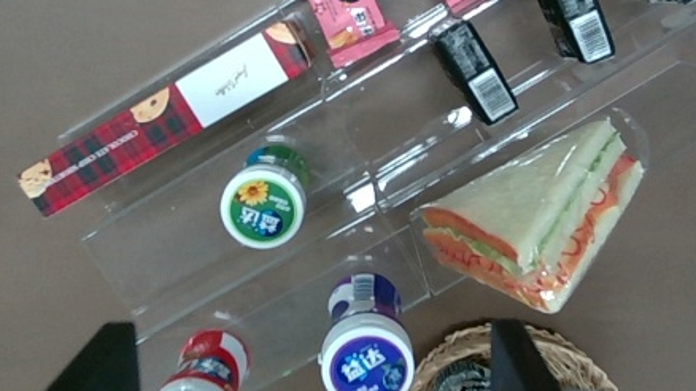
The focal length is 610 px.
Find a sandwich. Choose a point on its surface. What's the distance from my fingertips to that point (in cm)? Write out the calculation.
Where the fingertips would meet: at (319, 327), depth ≈ 15.5 cm
Sandwich: at (526, 228), depth ≈ 33.0 cm
Ahead = object depth − fingertip depth = 33.0 − 15.5 = 17.5 cm
Right of the fingertips ≈ 10.1 cm
Down from the fingertips ≈ 0.7 cm
Distance = √(ahead² + right² + down²) = √(17.5² + 10.1² + 0.7²) = 20.2 cm
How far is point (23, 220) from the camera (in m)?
0.58
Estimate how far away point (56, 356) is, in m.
0.60
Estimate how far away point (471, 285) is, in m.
0.59
